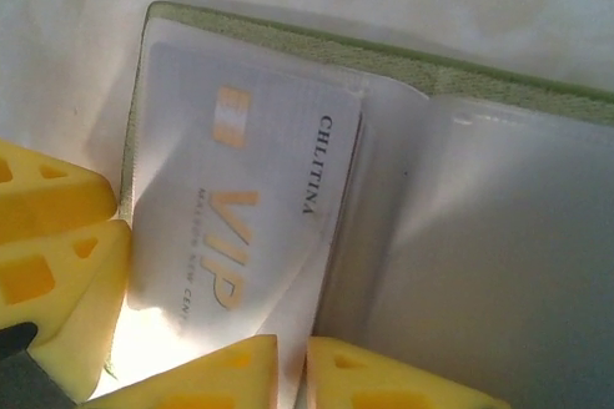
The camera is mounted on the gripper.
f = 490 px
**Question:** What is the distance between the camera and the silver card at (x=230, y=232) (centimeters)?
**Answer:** 10.2 cm.

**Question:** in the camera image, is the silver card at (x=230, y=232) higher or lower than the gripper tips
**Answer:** Higher.

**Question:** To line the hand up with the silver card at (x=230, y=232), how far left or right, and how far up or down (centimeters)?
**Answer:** Left 1.3 cm, then up 1.7 cm.

